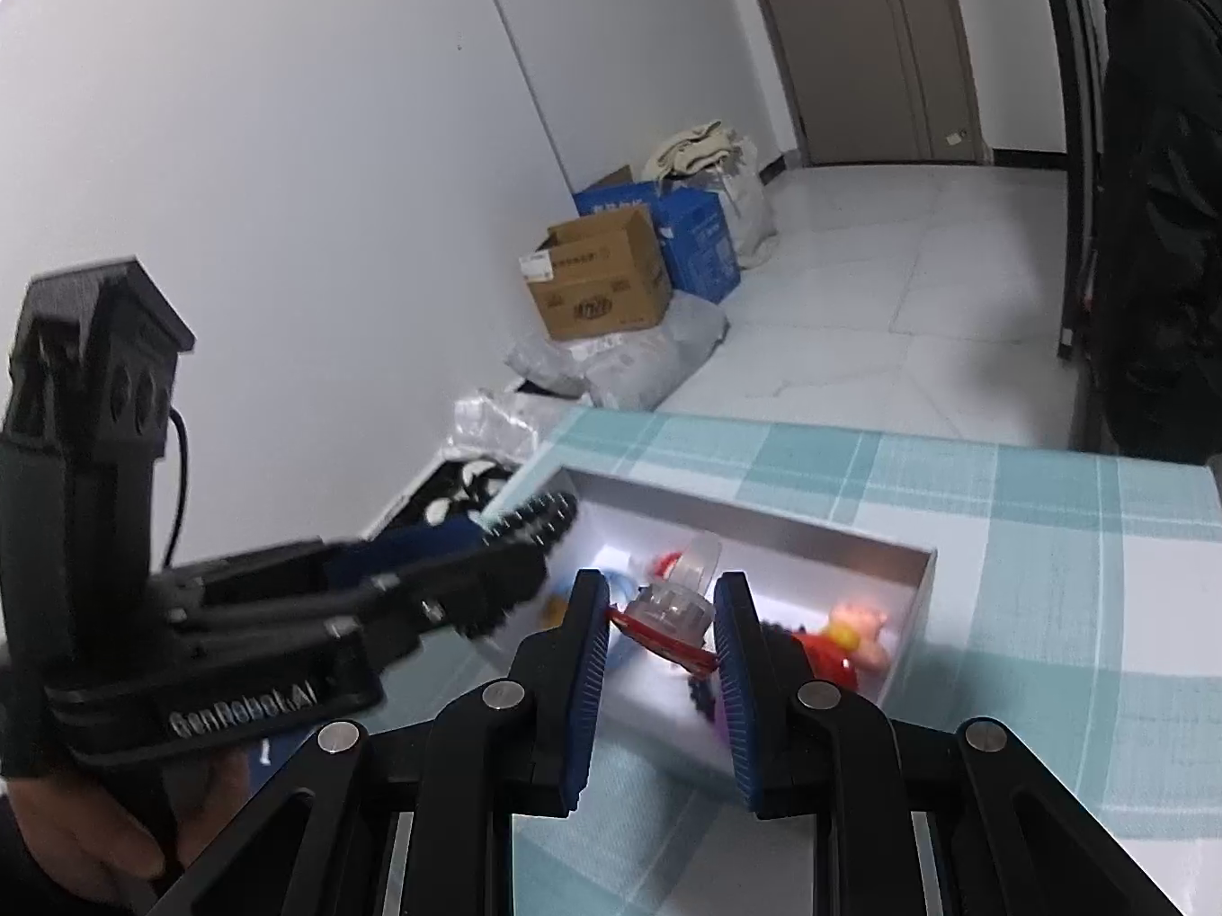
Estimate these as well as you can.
width of the box at pixel <600, 275> in inches?
Answer:
~11.5 inches.
How far back from the lens is the teal plaid cloth in inches?
Answer:
~6.3 inches.
What depth would a depth sensor at the camera report for the box at pixel <600, 275> in inches?
Answer:
~43.4 inches.
From the teal plaid cloth at pixel <659, 884>, how far is the box at pixel <600, 275> in inches?
Answer:
~42.6 inches.
